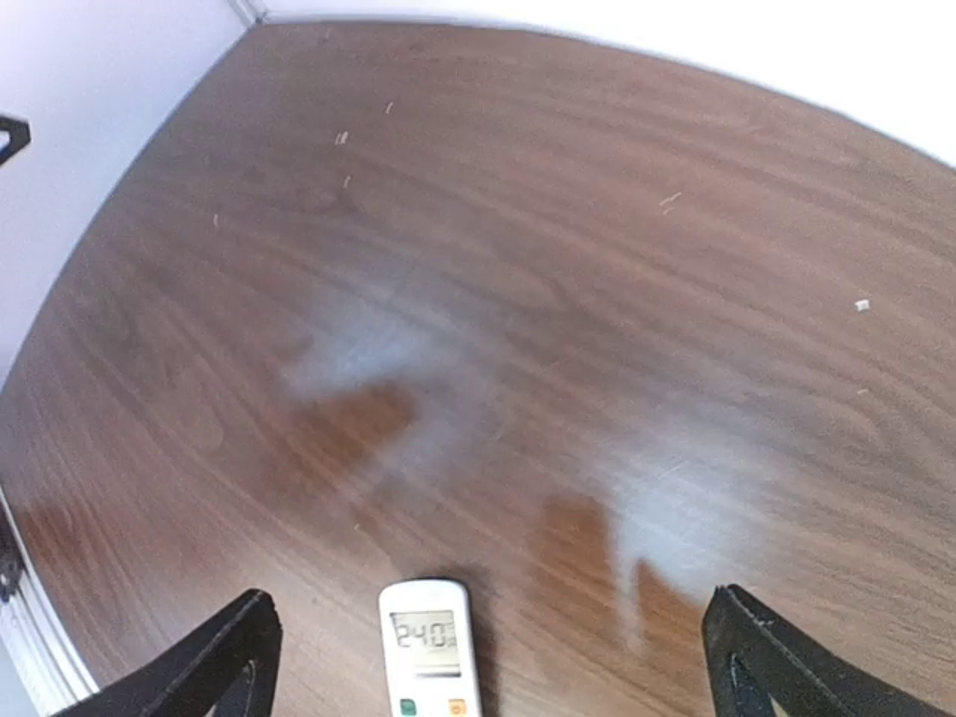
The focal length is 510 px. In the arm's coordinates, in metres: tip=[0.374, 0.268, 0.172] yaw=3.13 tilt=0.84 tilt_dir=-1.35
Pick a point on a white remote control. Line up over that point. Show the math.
White remote control: at (426, 620)
Where the gripper would land: (576, 583)
Gap right in the image ~ -0.073 m
Gap up in the image ~ -0.018 m
Image right, in the arm's axes = (cos(yaw), sin(yaw)) = (cos(3.13), sin(3.13)) = (-1.000, 0.012)
Image up, in the arm's axes = (-sin(yaw), cos(yaw)) = (-0.012, -1.000)
Move = gap right * image right + gap up * image up = -0.073 * (-1.000, 0.012) + (-0.018) * (-0.012, -1.000) = (0.073, 0.017) m
Goal = tip + move = (0.374, 0.268) + (0.073, 0.017) = (0.447, 0.285) m
Distance to move = sqrt(0.073**2 + 0.017**2) = 0.075 m
Already lined up (within 0.02 m)? 0.075 >= 0.02, so no
